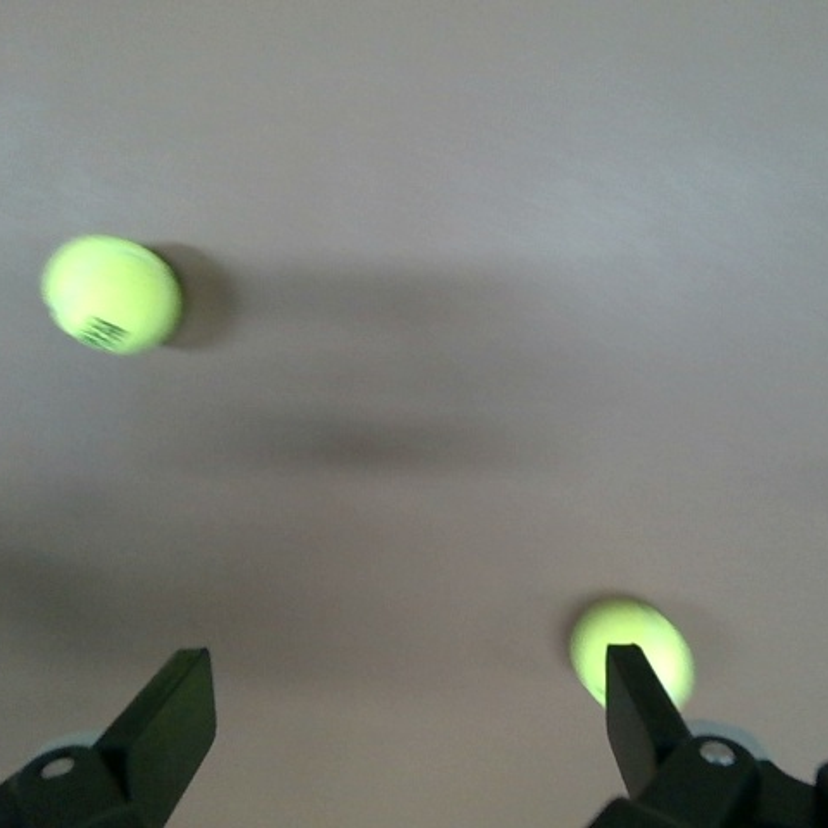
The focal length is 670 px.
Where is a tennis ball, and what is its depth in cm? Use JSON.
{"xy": [111, 292], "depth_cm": 37.3}
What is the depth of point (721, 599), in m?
0.439
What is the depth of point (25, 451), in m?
0.459
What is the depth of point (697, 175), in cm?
38.2
